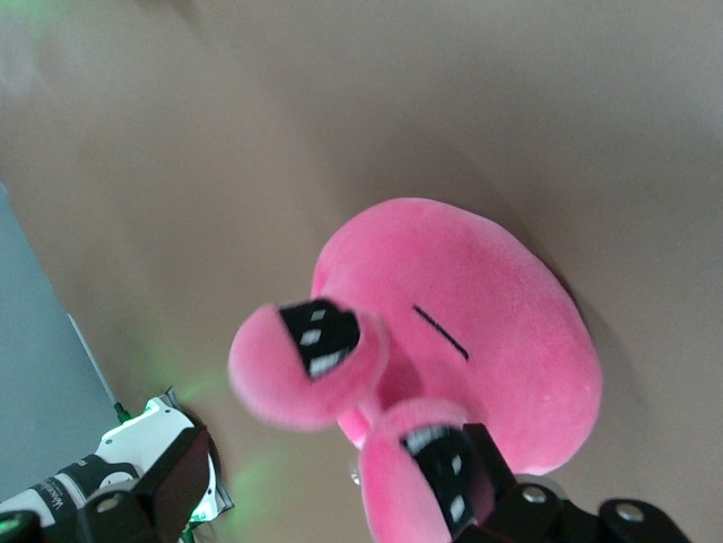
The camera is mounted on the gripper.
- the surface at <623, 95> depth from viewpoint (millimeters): 243
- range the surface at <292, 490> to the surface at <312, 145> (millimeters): 380
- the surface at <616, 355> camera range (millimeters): 271
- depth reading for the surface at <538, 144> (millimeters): 274
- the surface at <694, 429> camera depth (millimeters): 254
